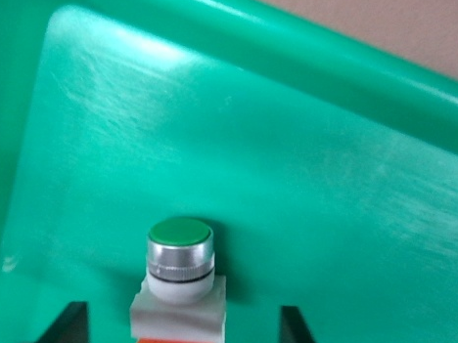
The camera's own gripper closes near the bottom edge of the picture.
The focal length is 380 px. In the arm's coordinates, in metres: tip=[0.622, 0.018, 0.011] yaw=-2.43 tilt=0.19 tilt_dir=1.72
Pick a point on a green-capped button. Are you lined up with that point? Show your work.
Green-capped button: pixel (178, 287)
Going straight down, the gripper lands at: (183, 332)
Offset right in the picture ≈ 0.001 m
Offset up in the picture ≈ 0.028 m
Picture right, in the arm's axes = (cos(yaw), sin(yaw)) = (cos(-2.43), sin(-2.43)) = (-0.757, -0.653)
Picture up, in the arm's axes = (-sin(yaw), cos(yaw)) = (0.653, -0.757)
Move = offset right × picture right + offset up × picture up = 0.001 × (-0.757, -0.653) + 0.028 × (0.653, -0.757) = (0.018, -0.022) m
New position = tip + move = (0.622, 0.018) + (0.018, -0.022) = (0.640, -0.004) m
Distance to move = √(0.018² + (-0.022)²) = 0.028 m
Lined up (within 0.02 m)? 0.028 ≥ 0.02, so no
